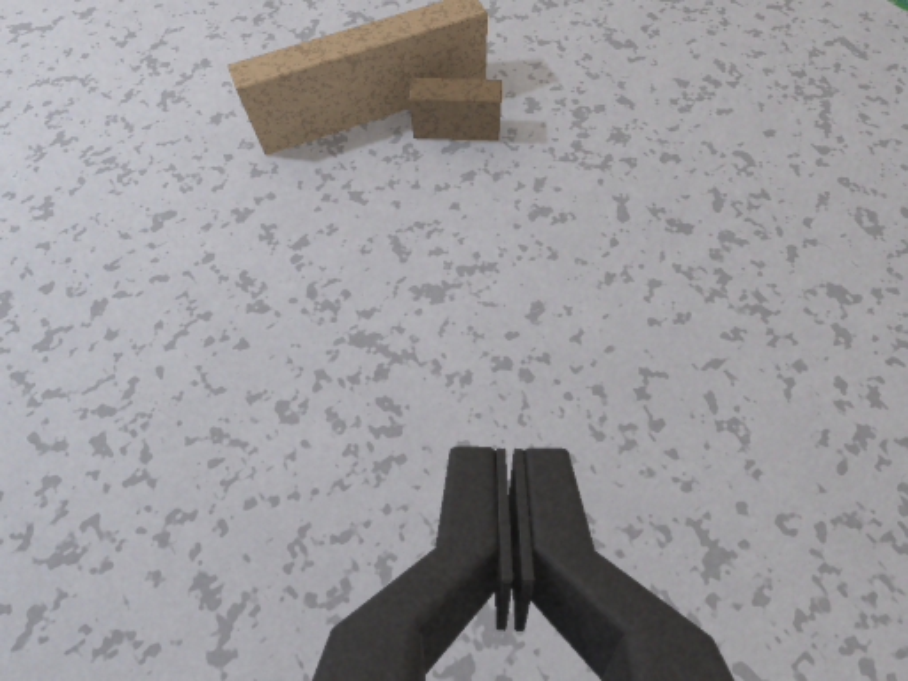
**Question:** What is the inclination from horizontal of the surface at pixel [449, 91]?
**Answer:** 3°

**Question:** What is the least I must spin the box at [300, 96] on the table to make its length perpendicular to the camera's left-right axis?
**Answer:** 70°

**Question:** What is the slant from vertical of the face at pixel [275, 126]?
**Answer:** 0°

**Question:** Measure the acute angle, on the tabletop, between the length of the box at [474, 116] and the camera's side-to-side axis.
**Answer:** 3°

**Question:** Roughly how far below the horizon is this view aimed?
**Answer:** 64°

